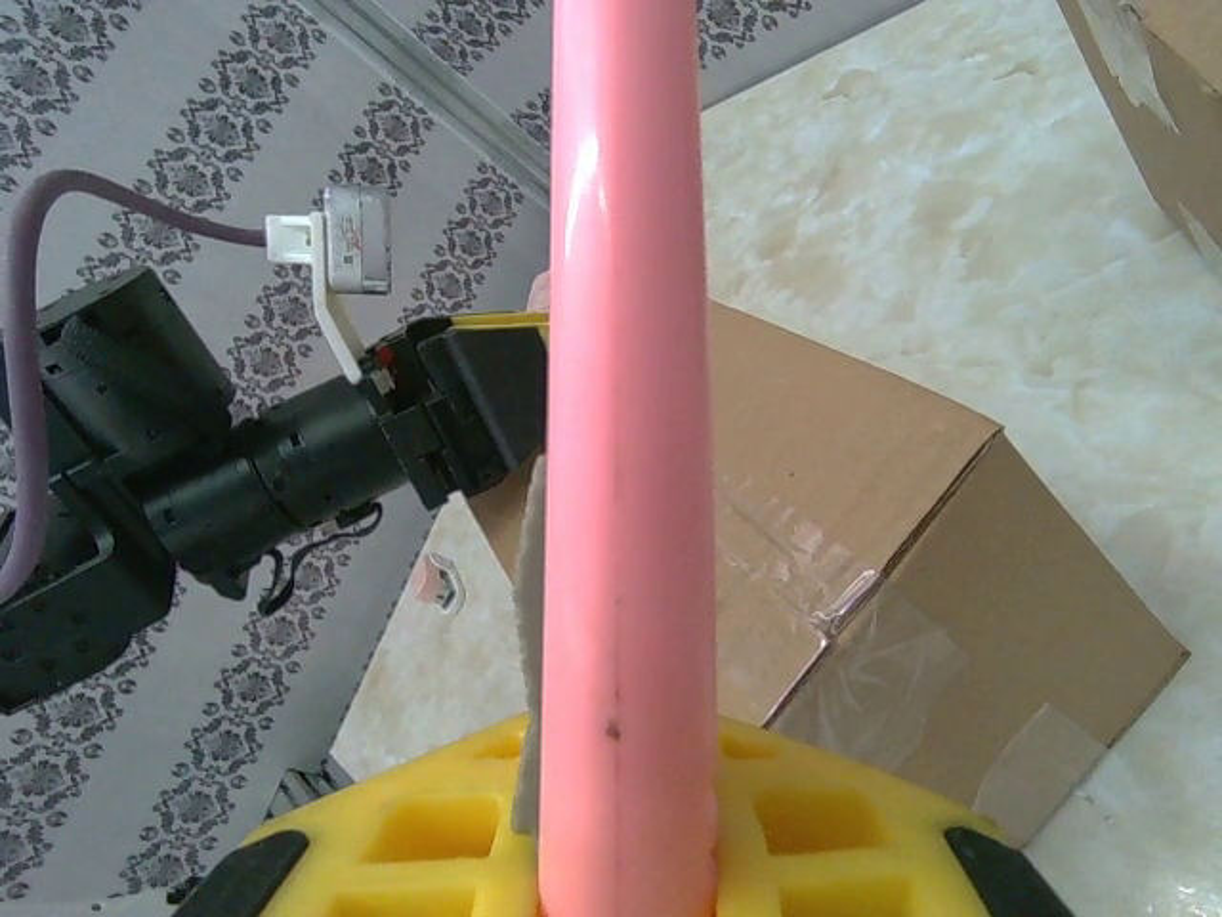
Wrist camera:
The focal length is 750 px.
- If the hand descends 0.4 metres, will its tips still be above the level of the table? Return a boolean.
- False
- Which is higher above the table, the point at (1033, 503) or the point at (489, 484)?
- The point at (489, 484)
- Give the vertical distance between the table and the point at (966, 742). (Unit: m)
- 0.09 metres
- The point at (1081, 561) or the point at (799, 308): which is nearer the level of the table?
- The point at (799, 308)
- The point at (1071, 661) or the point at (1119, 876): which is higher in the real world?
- The point at (1071, 661)
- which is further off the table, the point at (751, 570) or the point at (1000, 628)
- The point at (751, 570)
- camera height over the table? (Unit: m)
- 0.32 metres
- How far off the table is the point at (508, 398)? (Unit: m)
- 0.20 metres
